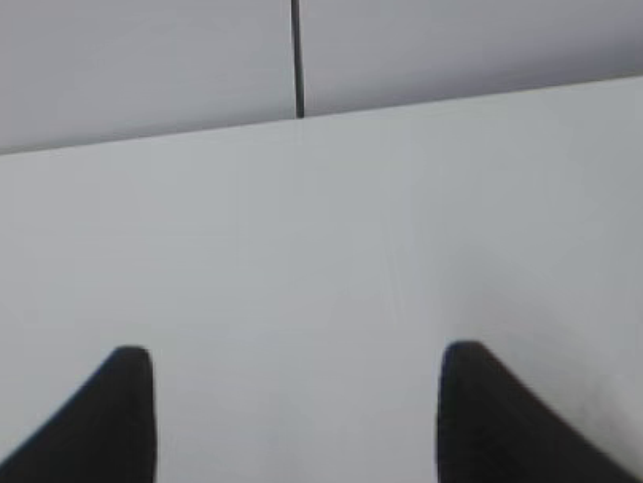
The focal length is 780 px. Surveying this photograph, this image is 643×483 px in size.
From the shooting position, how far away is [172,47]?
0.550 metres

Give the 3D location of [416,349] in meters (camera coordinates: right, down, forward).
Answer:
(0.046, 0.052, 0.391)

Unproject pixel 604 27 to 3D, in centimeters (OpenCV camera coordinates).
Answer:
(22.2, -16.8, 61.9)

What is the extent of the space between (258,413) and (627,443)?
0.157m

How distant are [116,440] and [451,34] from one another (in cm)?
54.2

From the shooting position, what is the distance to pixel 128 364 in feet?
0.361

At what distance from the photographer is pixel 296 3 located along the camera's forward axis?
55.1 cm

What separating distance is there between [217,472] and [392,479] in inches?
2.88

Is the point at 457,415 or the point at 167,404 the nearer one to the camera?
the point at 457,415

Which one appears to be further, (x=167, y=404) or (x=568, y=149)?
(x=568, y=149)

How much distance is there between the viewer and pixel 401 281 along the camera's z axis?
1.412 ft

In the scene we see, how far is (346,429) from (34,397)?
148 mm

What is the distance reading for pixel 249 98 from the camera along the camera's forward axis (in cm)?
58.9

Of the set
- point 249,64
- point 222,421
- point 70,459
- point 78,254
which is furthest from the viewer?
point 249,64

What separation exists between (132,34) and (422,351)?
12.09 inches

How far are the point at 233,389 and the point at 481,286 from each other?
14.3 cm

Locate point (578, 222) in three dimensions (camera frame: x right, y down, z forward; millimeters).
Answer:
(149, -12, 466)

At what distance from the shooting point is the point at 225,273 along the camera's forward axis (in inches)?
17.31

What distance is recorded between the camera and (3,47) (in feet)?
1.717

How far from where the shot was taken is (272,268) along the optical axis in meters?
0.442

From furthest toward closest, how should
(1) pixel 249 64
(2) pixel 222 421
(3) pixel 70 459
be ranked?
(1) pixel 249 64 → (2) pixel 222 421 → (3) pixel 70 459

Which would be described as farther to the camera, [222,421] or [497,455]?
[222,421]

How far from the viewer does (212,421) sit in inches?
14.19
